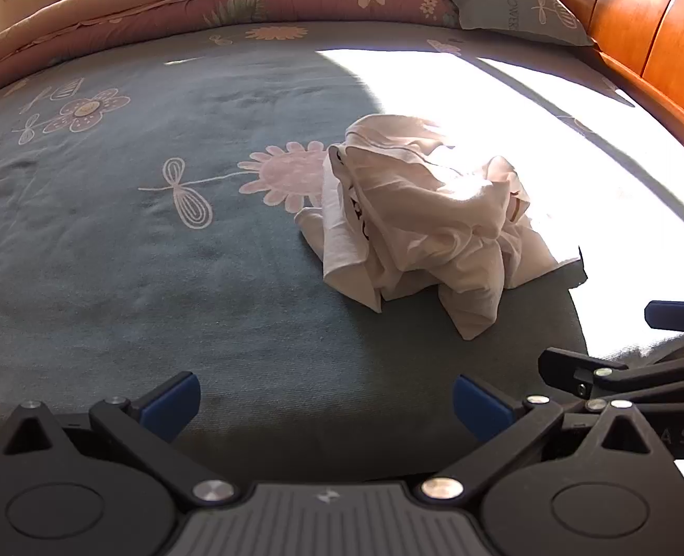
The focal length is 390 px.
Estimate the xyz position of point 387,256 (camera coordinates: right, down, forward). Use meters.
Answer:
(0.033, -0.015, 0.274)

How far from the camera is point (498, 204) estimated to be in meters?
0.254

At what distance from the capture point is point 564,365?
19.1cm

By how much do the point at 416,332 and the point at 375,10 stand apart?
3.001 ft

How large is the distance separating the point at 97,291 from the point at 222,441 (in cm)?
18.6

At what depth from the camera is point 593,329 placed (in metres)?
0.285

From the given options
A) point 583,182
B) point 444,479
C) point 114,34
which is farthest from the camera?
point 114,34

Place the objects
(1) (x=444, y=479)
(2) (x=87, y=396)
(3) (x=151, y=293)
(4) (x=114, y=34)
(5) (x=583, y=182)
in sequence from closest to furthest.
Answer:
(1) (x=444, y=479) < (2) (x=87, y=396) < (3) (x=151, y=293) < (5) (x=583, y=182) < (4) (x=114, y=34)

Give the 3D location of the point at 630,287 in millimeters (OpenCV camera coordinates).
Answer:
(296, 11, 314)

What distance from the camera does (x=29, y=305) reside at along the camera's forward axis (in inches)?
11.28

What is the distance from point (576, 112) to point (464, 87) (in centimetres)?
21.5

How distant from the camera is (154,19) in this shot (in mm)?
780

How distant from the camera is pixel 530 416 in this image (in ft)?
0.267

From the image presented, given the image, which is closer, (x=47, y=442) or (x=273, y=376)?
(x=47, y=442)

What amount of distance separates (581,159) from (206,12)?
0.934 m

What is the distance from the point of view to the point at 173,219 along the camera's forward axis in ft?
1.154

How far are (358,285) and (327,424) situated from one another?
0.327 ft

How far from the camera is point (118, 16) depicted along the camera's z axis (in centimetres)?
76.5

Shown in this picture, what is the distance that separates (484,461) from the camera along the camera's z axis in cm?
6.6

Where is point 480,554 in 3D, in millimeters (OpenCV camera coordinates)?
(20, 40, 43)

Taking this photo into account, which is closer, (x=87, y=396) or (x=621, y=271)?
(x=87, y=396)

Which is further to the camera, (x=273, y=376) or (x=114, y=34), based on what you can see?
(x=114, y=34)

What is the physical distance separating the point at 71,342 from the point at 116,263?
0.089 meters
